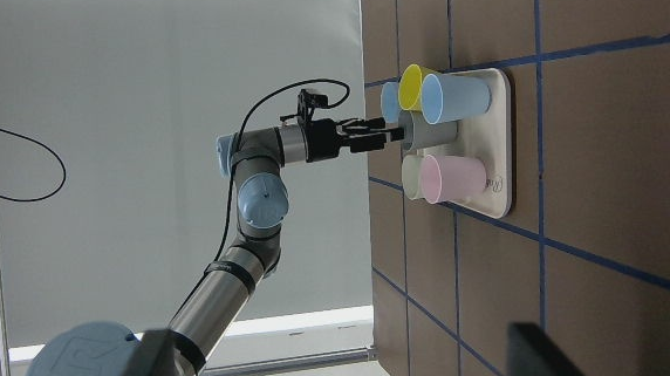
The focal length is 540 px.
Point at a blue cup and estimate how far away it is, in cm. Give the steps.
Position in the image: (452, 97)
Edge pixels: (422, 98), (490, 98)
Span in the image = 490 - 422 = 68 px
True span ~ 9.9 cm
Distance = focal length * true span / span in the image = 540 * 9.9 / 68 = 78.6 cm
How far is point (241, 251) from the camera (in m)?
0.874
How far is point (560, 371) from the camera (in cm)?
11.9
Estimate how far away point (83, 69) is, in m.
2.488
